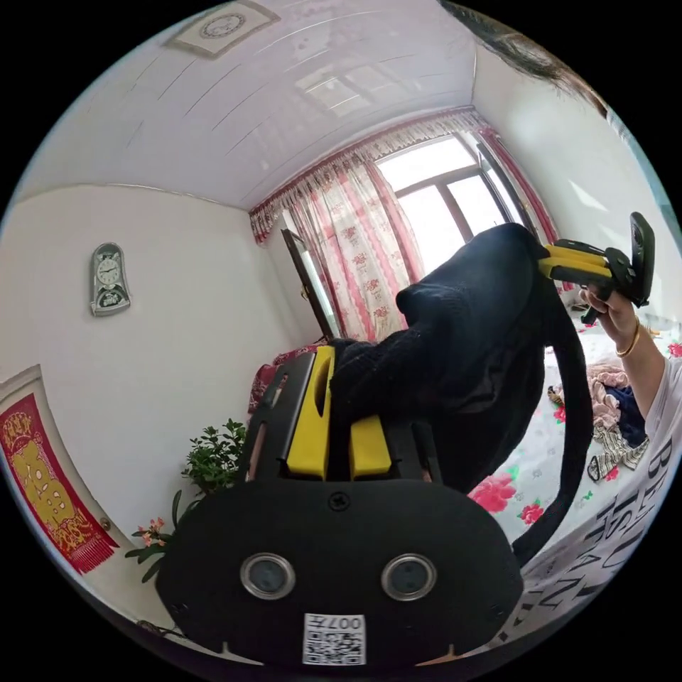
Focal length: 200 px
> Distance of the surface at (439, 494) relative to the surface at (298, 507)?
In the real scene, the surface at (298, 507) and the surface at (439, 494) are separated by 1.6 inches, point to point.
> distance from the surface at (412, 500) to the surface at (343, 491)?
The vector from the surface at (412, 500) to the surface at (343, 491) has a length of 0.8 inches.
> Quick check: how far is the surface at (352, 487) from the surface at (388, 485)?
Between the surface at (352, 487) and the surface at (388, 485), the distance is 0.4 inches.
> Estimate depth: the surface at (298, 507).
The z-distance from the camera to the surface at (298, 507) is 1.7 inches.
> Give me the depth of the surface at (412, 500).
The depth of the surface at (412, 500) is 1.8 inches.
